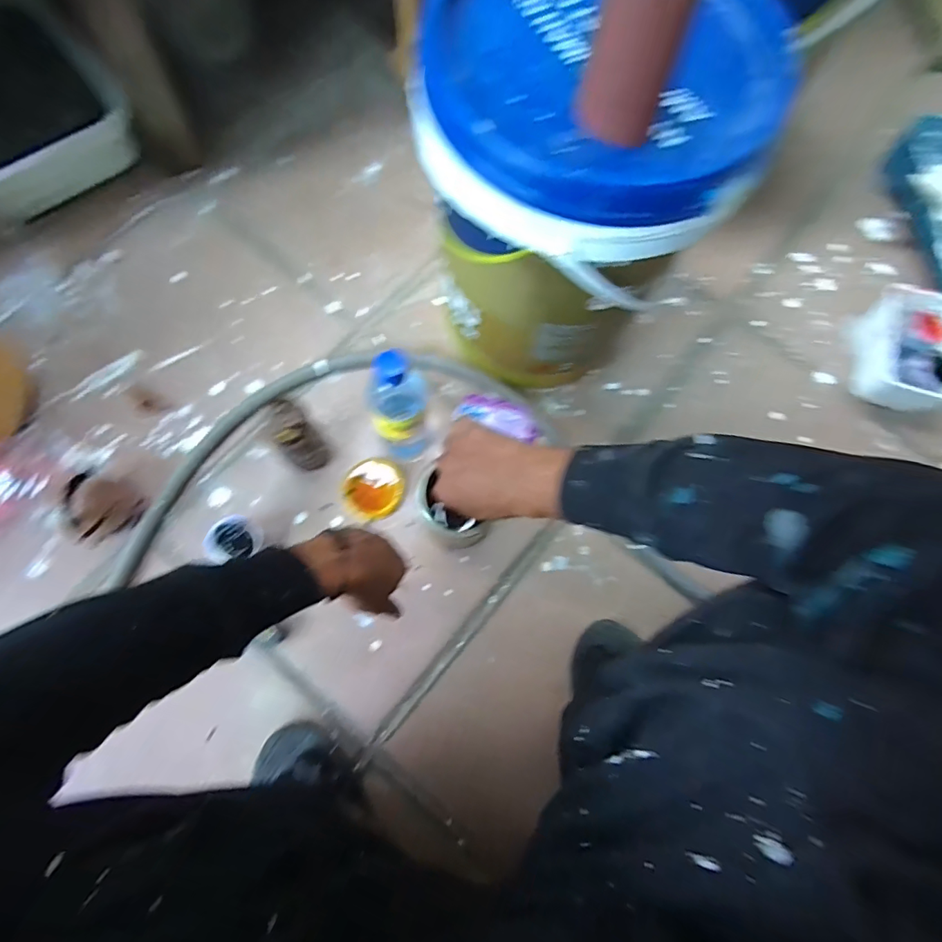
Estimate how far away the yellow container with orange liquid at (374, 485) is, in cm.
66.6
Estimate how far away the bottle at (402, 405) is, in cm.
58.8
